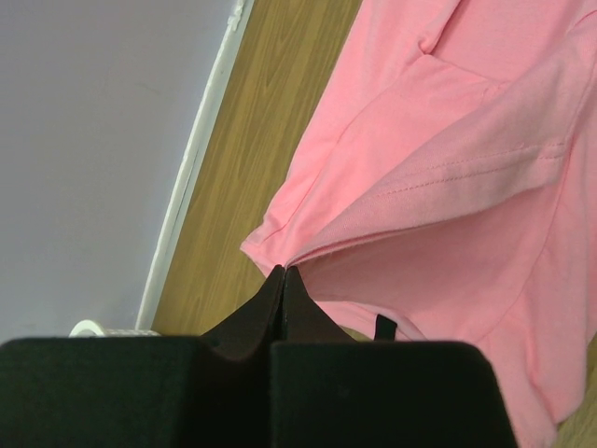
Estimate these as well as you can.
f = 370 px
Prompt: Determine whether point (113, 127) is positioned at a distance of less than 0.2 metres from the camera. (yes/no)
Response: No.

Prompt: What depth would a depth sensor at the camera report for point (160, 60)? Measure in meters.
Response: 0.404 metres.

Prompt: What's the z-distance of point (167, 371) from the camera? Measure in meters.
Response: 0.032 metres.

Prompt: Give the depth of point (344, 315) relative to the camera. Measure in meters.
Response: 0.295 metres.

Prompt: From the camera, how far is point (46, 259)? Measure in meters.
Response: 0.410 metres.

